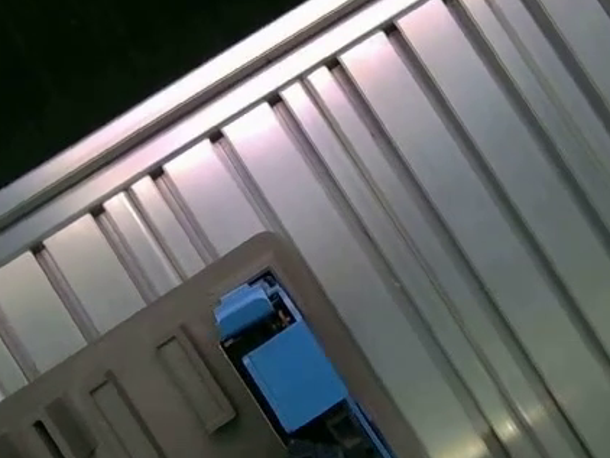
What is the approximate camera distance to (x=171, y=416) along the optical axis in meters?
0.309

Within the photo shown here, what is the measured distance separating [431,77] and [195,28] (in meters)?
0.926

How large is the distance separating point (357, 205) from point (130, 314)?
0.469 ft

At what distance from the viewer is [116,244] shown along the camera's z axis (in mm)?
322

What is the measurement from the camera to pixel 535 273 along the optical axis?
33.6 centimetres

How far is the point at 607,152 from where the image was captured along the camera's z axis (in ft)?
1.122

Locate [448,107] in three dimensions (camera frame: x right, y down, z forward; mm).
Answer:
(84, -71, 338)

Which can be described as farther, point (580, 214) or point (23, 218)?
point (580, 214)

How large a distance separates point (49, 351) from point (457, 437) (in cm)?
23.5

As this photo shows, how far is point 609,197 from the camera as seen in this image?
341 millimetres

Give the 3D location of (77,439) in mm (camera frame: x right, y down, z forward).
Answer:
(-120, 111, 295)

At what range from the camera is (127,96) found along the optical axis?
3.735 ft

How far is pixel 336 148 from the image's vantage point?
0.332 m

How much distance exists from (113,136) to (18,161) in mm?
929

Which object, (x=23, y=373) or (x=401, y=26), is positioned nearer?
(x=23, y=373)

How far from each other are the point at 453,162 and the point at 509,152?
0.034m

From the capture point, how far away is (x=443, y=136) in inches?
13.21

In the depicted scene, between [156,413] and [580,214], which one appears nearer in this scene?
[156,413]

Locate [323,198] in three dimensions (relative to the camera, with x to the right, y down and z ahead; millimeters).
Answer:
(10, -17, 329)

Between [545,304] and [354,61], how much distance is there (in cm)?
17.9

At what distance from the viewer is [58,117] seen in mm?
1127
